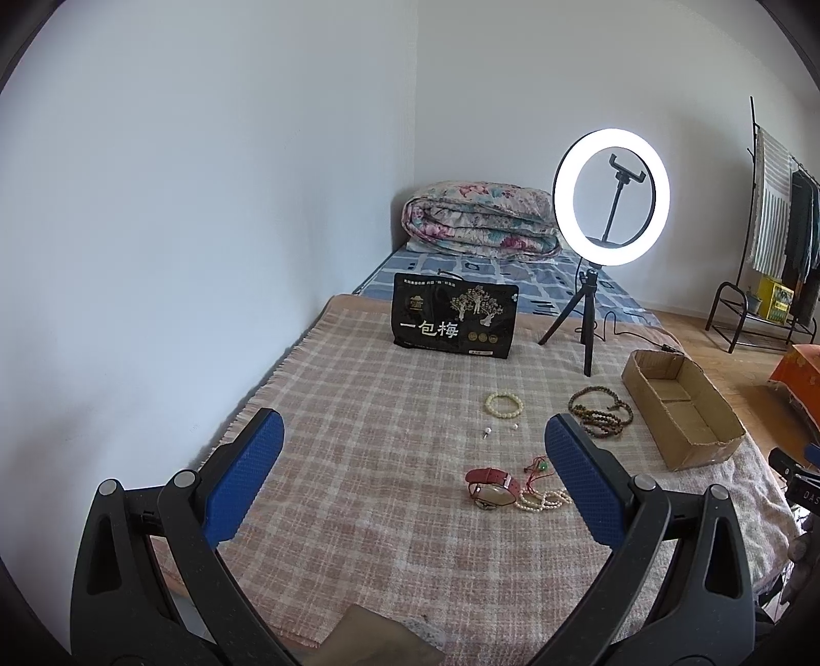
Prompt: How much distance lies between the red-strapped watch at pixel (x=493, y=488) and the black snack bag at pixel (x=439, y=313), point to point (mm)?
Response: 359 millimetres

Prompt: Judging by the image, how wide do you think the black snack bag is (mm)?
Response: 141 millimetres

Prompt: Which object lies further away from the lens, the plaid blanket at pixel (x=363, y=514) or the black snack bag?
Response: The black snack bag

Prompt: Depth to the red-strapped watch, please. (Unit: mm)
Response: 296 millimetres

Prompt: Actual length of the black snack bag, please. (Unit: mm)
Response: 234 millimetres

